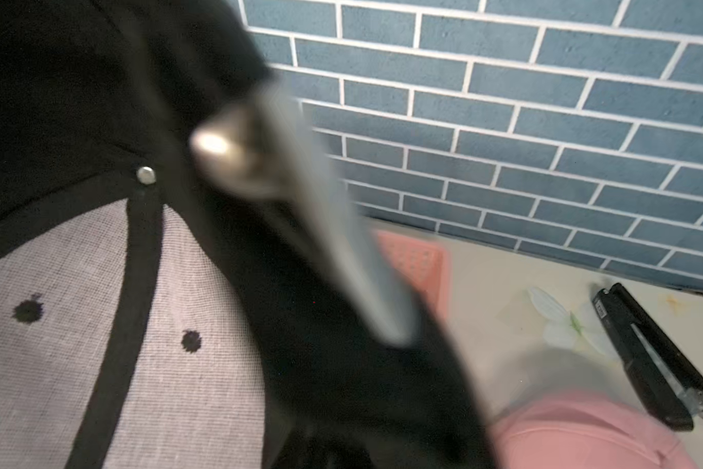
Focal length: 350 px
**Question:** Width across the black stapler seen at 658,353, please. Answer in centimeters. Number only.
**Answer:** 6.4

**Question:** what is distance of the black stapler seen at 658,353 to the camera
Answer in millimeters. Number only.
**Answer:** 397

